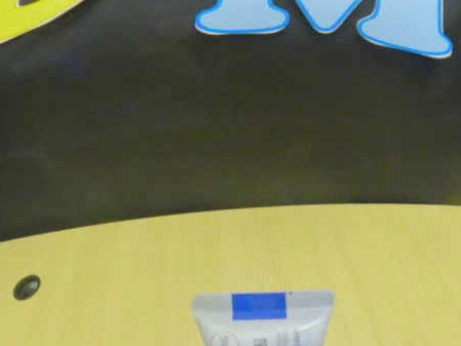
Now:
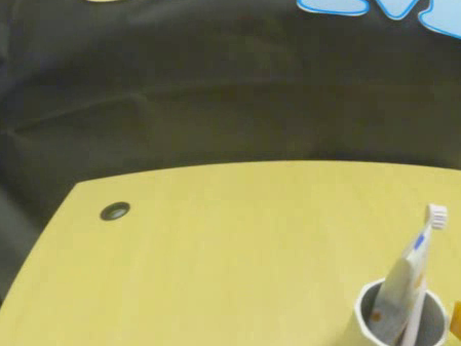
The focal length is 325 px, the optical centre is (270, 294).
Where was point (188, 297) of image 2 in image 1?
out of view
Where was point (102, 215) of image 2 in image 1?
[18, 288]
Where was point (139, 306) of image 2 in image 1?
out of view
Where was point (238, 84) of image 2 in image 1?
[139, 130]
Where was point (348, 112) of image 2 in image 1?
[269, 151]
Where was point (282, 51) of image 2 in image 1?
[187, 86]
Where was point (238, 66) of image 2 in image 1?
[137, 109]
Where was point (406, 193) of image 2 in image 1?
[333, 246]
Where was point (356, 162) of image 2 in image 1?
[283, 204]
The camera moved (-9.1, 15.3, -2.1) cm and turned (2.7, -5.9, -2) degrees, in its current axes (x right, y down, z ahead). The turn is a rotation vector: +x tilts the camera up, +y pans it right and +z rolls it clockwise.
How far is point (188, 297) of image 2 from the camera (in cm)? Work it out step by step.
Match in image 1: out of view, so can't triangulate
Depth by eye ≈ 37.9 cm
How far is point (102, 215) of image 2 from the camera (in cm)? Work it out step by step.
Match in image 1: (18, 288)
Lens distortion: too large to triangulate
Depth by eye ≈ 50.1 cm
